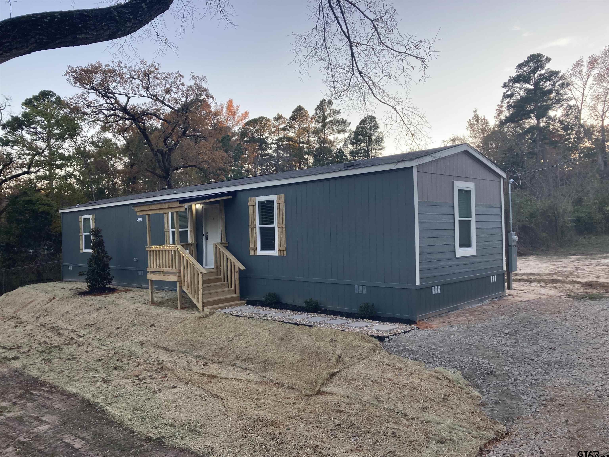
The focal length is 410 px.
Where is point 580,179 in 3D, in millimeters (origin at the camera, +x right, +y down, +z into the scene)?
(15313, -2722, 22766)

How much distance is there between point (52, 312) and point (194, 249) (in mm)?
3731

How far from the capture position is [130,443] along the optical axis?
3572mm

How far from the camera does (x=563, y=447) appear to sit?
317 cm

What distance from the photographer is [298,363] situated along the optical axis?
206 inches

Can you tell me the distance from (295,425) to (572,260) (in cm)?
1628

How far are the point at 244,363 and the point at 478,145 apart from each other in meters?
32.1

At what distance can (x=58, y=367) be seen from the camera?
611 centimetres

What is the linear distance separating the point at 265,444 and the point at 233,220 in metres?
7.12

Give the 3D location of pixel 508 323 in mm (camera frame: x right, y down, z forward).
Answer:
(3363, 1557, 6750)

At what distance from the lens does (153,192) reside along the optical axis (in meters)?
13.2

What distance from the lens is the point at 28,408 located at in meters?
4.57

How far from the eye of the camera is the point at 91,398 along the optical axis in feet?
15.5

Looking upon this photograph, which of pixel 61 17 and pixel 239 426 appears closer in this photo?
pixel 61 17

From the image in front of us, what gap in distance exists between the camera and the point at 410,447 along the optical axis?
3.27 metres

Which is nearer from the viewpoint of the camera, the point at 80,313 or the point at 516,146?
the point at 80,313

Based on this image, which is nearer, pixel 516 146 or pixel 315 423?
pixel 315 423

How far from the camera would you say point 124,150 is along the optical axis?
25859 mm

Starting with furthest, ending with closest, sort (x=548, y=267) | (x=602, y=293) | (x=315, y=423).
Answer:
(x=548, y=267)
(x=602, y=293)
(x=315, y=423)

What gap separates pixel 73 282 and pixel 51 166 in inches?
373

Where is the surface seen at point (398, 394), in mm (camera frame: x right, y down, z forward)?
(957, 1694, 4191)

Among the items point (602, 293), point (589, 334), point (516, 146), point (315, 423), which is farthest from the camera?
point (516, 146)

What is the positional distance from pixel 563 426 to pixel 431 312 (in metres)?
3.88
